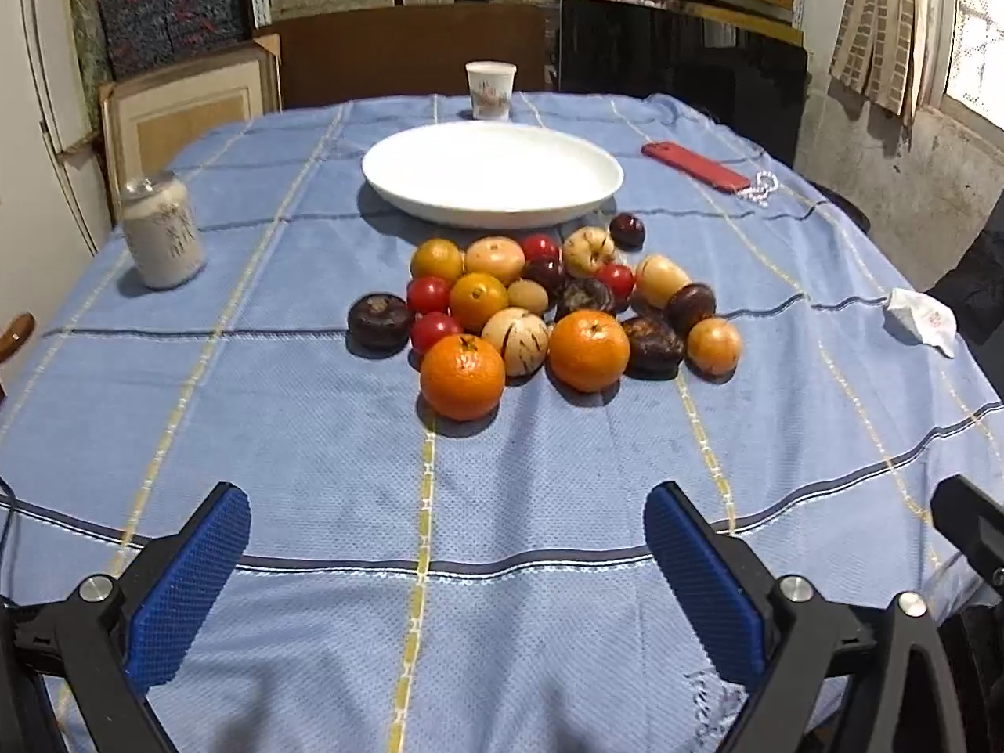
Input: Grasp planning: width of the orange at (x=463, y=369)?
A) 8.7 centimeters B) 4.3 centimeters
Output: B)
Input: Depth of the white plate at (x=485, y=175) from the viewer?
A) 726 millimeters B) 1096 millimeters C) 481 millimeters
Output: C)
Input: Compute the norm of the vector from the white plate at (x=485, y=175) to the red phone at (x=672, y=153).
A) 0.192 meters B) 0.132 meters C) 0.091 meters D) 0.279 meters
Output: D)
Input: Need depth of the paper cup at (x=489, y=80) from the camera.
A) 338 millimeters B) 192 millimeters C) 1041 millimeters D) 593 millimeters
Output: D)
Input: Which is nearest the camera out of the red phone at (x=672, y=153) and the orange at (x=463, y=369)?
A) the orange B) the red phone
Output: A)
